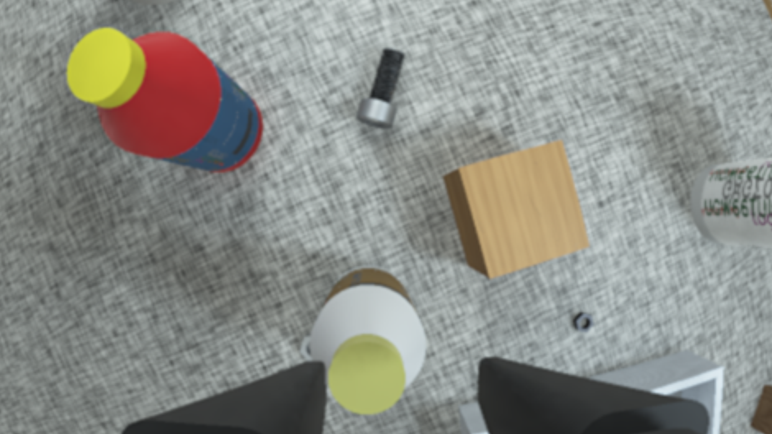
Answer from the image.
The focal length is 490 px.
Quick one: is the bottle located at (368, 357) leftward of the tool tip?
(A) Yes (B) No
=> (A) Yes
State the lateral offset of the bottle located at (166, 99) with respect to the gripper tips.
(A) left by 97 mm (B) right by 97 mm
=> (A) left by 97 mm
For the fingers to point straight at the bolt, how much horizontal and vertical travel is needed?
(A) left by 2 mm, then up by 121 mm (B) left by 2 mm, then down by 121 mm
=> (A) left by 2 mm, then up by 121 mm
